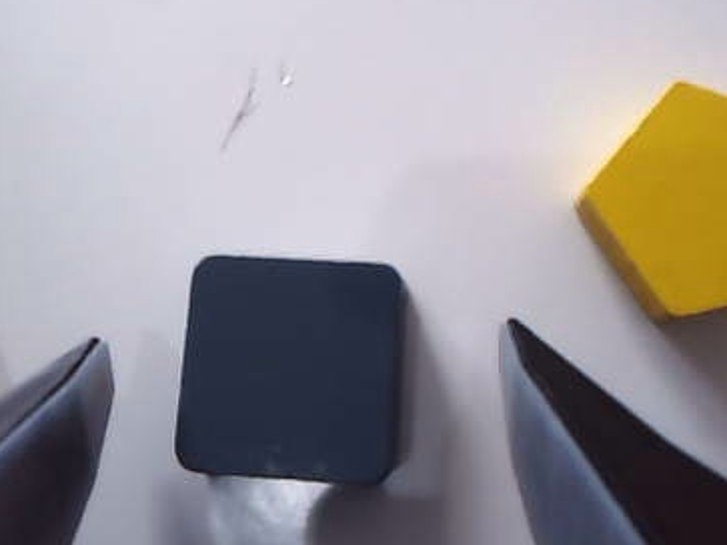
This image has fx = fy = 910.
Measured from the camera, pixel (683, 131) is 5in away.
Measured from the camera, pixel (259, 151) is 6in away.
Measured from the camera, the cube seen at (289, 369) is 6in away.
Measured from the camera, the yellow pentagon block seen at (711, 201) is 5in away.
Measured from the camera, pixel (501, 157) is 6in away.
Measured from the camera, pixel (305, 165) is 6in away.
